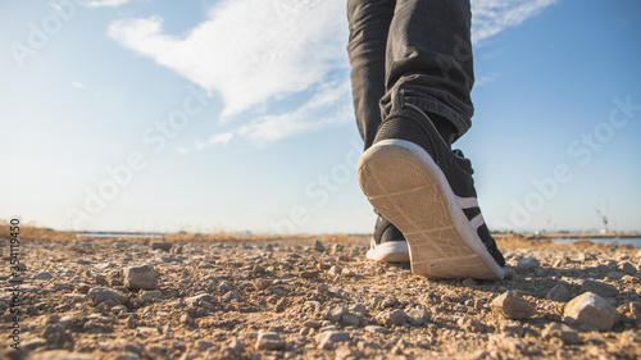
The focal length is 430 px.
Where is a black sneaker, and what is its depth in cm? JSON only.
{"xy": [428, 199], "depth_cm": 47.2}
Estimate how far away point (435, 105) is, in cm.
51.8
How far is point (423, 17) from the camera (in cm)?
54.2
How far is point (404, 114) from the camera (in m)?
0.500
